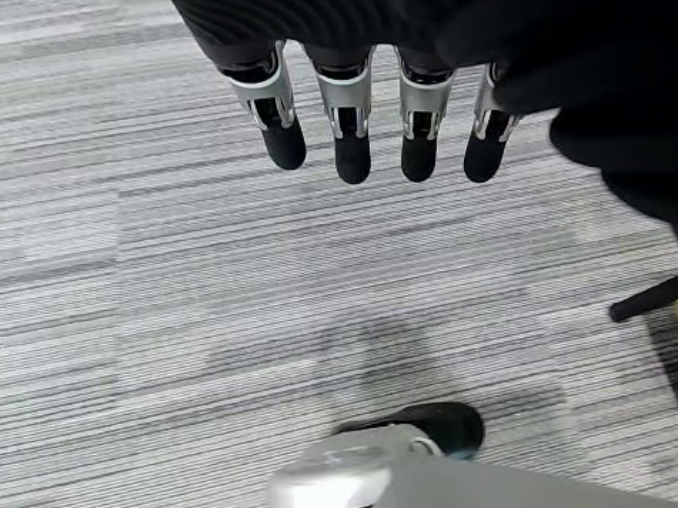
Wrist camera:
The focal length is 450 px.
- Estimate the camera's range to the point at column 311, row 197. Give it in cm. Format: JSON
- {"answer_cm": 56.9}
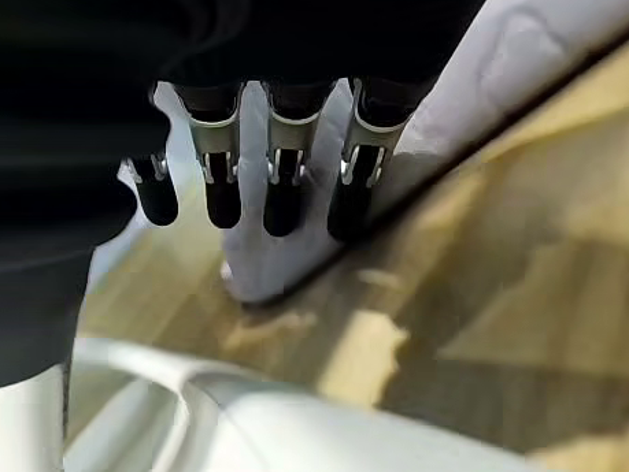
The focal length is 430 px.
- Estimate the camera's range to the point at column 295, row 439. Give it in cm. Format: JSON
- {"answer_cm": 9.4}
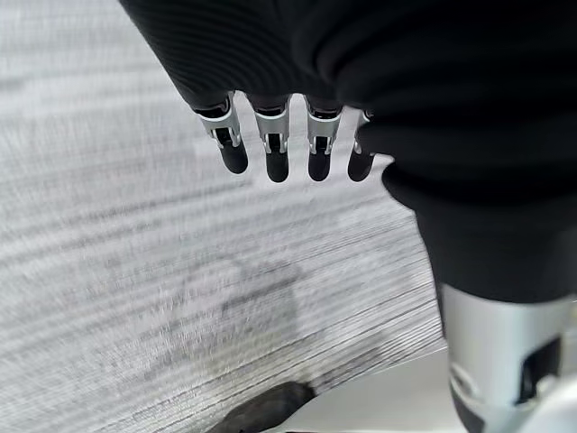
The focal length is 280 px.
- Estimate the camera's range to the point at column 349, row 102. Give it in cm. Format: JSON
- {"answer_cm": 6.4}
